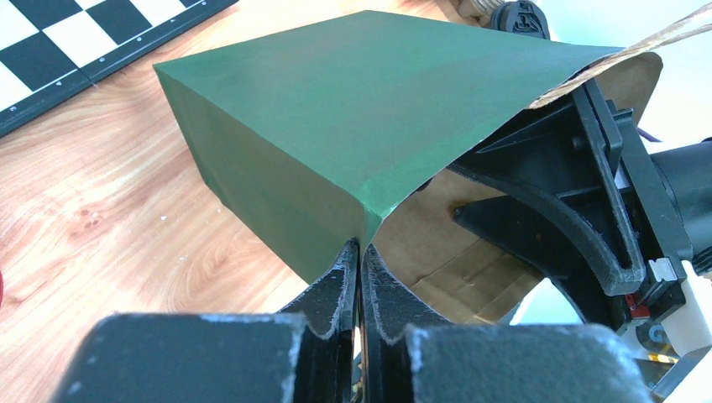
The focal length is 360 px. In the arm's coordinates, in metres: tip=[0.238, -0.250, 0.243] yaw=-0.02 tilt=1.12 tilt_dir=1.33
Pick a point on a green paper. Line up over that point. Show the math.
Green paper: pixel (330, 109)
Spot straight below the gripper: (260, 260)
Error right in the image ~ -0.007 m, ignoring height (the point only appears right of the landing spot because of the viewpoint)
Error up in the image ~ 0.067 m
Image right, in the arm's axes = (cos(yaw), sin(yaw)) = (cos(-0.02), sin(-0.02)) = (1.000, -0.020)
Image up, in the arm's axes = (-sin(yaw), cos(yaw)) = (0.020, 1.000)
Move = error right * image right + error up * image up = -0.007 * (1.000, -0.020) + 0.067 * (0.020, 1.000) = (-0.006, 0.067) m
New position = tip + move = (0.238, -0.250) + (-0.006, 0.067) = (0.232, -0.183) m
Distance to move = sqrt((-0.006)**2 + 0.067**2) = 0.067 m
Lined up to begin with (within 0.02 m)? 0.067 >= 0.02, so no
